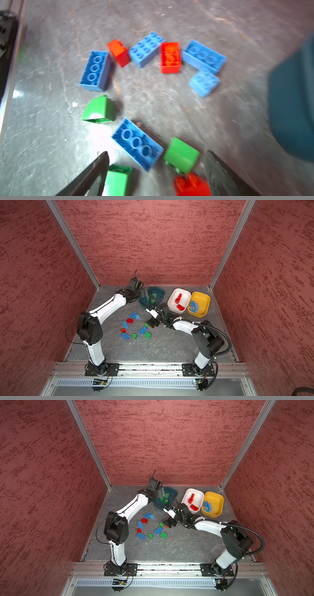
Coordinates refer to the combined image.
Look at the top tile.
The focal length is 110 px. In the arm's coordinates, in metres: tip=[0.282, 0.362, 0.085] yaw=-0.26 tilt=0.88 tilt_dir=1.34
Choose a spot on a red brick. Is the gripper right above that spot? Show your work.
Red brick: at (192, 184)
Spot straight below the gripper: (155, 154)
Error right in the image ≈ 0.041 m
Error up in the image ≈ -0.029 m
Image right, in the arm's axes = (cos(yaw), sin(yaw)) = (cos(-0.26), sin(-0.26)) = (0.966, -0.257)
Image up, in the arm's axes = (-sin(yaw), cos(yaw)) = (0.257, 0.966)
Move = error right · image right + error up · image up = 0.041 · (0.966, -0.257) + (-0.029) · (0.257, 0.966) = (0.032, -0.039) m
Goal = tip + move = (0.282, 0.362) + (0.032, -0.039) = (0.314, 0.323) m
Length of the move = √(0.032² + (-0.039)²) = 0.050 m
Lined up (within 0.02 m)? 0.050 ≥ 0.02, so no
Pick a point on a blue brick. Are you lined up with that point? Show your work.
Blue brick: at (137, 144)
Spot straight below the gripper: (155, 154)
Error right in the image ≈ -0.024 m
Error up in the image ≈ 0.011 m
Image right, in the arm's axes = (cos(yaw), sin(yaw)) = (cos(-0.26), sin(-0.26)) = (0.966, -0.257)
Image up, in the arm's axes = (-sin(yaw), cos(yaw)) = (0.257, 0.966)
Move = error right · image right + error up · image up = -0.024 · (0.966, -0.257) + 0.011 · (0.257, 0.966) = (-0.020, 0.017) m
Goal = tip + move = (0.282, 0.362) + (-0.020, 0.017) = (0.262, 0.379) m
Length of the move = √((-0.020)² + 0.017²) = 0.026 m
Lined up (within 0.02 m)? 0.026 ≥ 0.02, so no
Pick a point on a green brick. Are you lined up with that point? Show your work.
Green brick: at (181, 155)
Spot straight below the gripper: (155, 154)
Error right in the image ≈ 0.031 m
Error up in the image ≈ -0.001 m
Image right, in the arm's axes = (cos(yaw), sin(yaw)) = (cos(-0.26), sin(-0.26)) = (0.966, -0.257)
Image up, in the arm's axes = (-sin(yaw), cos(yaw)) = (0.257, 0.966)
Move = error right · image right + error up · image up = 0.031 · (0.966, -0.257) + (-0.001) · (0.257, 0.966) = (0.030, -0.009) m
Goal = tip + move = (0.282, 0.362) + (0.030, -0.009) = (0.312, 0.353) m
Length of the move = √(0.030² + (-0.009)²) = 0.031 m
Lined up (within 0.02 m)? 0.031 ≥ 0.02, so no
